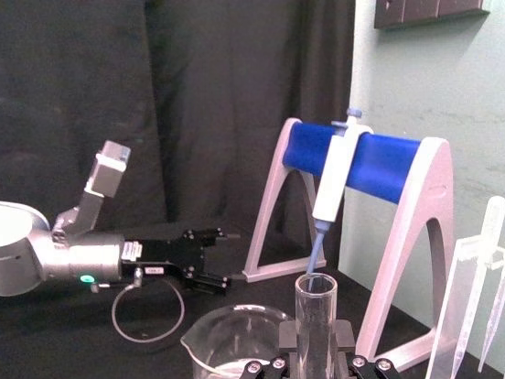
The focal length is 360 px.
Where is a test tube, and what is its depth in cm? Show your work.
Pixel: (316, 287)
Opposite edges: (296, 339), (335, 339)
Size in the image = 335 - 296 = 39 px
Physical size ≈ 1.5 cm
Depth = focal length · physical size / size in the image = 360 · 1.5 / 39 = 13.8 cm
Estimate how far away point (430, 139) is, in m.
0.354
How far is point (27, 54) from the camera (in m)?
0.643
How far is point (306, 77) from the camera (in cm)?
89.6
